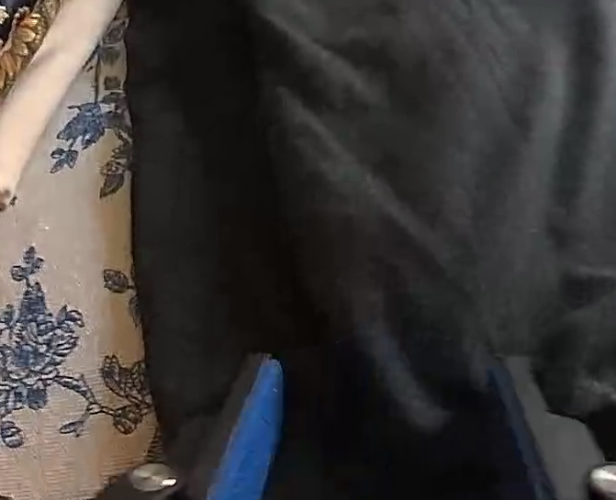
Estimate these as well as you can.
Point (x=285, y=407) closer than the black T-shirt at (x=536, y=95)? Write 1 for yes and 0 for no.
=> 1
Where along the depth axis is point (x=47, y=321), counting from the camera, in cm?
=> The distance from the camera to point (x=47, y=321) is 13.7 centimeters.
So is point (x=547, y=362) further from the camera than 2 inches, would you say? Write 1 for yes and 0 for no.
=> 1
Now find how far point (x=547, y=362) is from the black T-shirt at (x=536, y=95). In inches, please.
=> Going straight from the black T-shirt at (x=536, y=95) to point (x=547, y=362) covers 3.8 inches.
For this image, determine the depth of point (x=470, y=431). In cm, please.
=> The camera sees point (x=470, y=431) at a depth of 10.9 centimeters.
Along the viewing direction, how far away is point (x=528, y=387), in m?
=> The range from the camera to point (x=528, y=387) is 0.093 meters.
